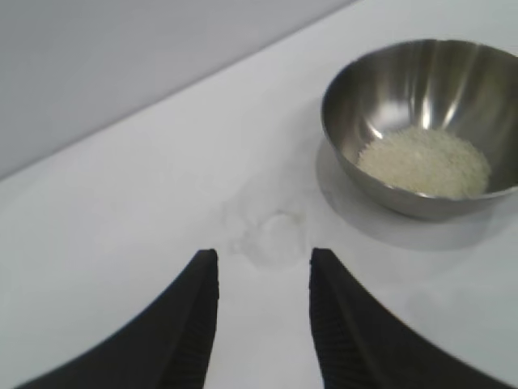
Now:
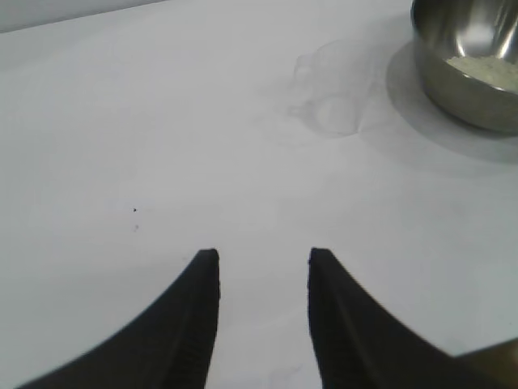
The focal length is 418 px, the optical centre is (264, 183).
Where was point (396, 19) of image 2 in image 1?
[307, 106]
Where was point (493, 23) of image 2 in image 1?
[403, 96]
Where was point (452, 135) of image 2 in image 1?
[405, 228]
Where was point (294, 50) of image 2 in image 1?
[215, 172]
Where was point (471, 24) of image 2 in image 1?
[381, 103]
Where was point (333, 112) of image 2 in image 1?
[277, 235]
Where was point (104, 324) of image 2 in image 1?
out of view
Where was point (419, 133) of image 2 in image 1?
[371, 235]
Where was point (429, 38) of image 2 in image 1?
[348, 132]
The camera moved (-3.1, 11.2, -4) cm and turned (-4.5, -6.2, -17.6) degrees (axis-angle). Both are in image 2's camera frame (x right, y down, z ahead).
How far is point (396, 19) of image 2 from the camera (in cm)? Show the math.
In image 1: (307, 106)
Lens distortion: small
Without the rotation = (307, 106) rotated by (4.5, 6.2, 17.6) degrees = (381, 94)
Disparity in y = 94 - 19 = 75 px
Pixels from centre = 94 - 183 = -89 px
Depth = (focal length × move down - pixels from centre × move ahead) / disparity = (418 × 11.2 - (-89) × (-4)) / 75 = (4681.6 - 356) / 75 = 4325.6 / 75 = 57.7 cm
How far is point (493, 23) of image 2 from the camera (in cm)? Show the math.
In image 1: (403, 96)
Lens distortion: small
Without the rotation = (403, 96) rotated by (4.5, 6.2, 17.6) degrees = (484, 113)
Disparity in y = 113 - 23 = 90 px
Pixels from centre = 113 - 183 = -70 px
Depth = (focal length × move down - pixels from centre × move ahead) / disparity = (418 × 11.2 - (-70) × (-4)) / 90 = (4681.6 - 280) / 90 = 4401.6 / 90 = 48.9 cm
